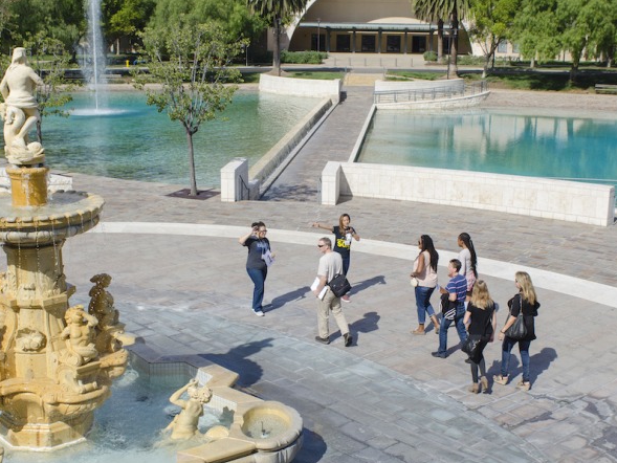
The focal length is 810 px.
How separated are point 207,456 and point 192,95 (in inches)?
658

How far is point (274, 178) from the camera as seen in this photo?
25.3 metres

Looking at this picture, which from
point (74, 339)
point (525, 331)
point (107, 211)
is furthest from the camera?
point (107, 211)

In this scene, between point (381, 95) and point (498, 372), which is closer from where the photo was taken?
point (498, 372)

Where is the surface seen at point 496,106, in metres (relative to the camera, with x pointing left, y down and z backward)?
(-12.72, -8.49, -55.03)

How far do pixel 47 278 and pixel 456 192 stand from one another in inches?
540

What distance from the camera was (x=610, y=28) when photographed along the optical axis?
5210 cm

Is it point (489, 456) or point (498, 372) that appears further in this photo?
point (498, 372)

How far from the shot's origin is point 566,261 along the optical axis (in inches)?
615

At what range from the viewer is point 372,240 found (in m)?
17.0

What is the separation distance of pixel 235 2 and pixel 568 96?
2615 cm

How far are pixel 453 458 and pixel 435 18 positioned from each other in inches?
2396

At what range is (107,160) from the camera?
3087 cm

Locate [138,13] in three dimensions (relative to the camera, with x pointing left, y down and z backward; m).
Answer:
(13.47, -17.34, -64.56)

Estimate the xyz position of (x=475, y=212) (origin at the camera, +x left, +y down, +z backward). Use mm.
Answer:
(-4065, -473, -19772)

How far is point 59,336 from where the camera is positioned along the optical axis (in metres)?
8.35

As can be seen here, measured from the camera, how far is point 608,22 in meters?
52.0

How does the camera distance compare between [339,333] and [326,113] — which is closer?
[339,333]

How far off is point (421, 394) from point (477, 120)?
131 ft

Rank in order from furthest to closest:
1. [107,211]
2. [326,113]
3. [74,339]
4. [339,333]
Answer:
[326,113] → [107,211] → [339,333] → [74,339]

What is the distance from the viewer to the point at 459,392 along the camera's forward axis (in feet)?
32.9

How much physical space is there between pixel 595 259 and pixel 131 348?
9499 mm

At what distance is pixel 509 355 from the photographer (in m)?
10.2
